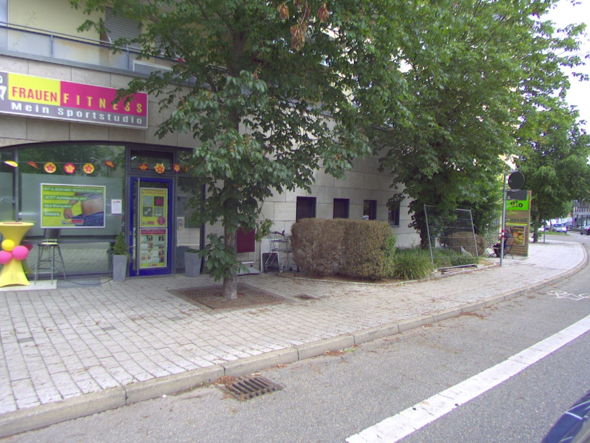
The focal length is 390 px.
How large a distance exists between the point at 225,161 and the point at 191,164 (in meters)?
1.24

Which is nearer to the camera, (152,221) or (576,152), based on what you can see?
(152,221)

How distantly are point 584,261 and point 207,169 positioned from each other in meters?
17.0

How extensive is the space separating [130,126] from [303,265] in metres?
5.00

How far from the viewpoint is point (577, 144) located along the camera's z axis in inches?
1144

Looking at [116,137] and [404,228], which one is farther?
[404,228]

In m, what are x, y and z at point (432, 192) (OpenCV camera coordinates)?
(4.07, -0.84, 12.06)

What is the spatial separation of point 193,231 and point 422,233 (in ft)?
24.4

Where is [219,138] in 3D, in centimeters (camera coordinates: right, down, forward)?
(-105, -111, 538)

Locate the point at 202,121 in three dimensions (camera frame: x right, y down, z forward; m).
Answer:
(-1.26, -1.30, 5.22)

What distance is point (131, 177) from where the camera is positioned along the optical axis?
8388mm

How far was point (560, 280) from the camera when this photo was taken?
38.0 ft

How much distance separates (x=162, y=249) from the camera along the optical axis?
8915 mm

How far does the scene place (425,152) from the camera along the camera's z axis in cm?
977

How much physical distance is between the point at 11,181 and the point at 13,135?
87cm

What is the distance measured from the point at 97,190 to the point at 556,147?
3225 cm

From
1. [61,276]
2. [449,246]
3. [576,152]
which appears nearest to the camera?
[61,276]

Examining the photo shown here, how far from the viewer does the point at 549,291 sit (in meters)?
9.66

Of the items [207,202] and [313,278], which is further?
[313,278]

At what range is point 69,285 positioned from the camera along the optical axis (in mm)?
7087

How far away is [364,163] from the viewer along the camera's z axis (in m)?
13.2

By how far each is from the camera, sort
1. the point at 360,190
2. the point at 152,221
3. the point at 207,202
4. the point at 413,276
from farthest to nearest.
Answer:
1. the point at 360,190
2. the point at 413,276
3. the point at 152,221
4. the point at 207,202

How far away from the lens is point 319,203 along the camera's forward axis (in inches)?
461
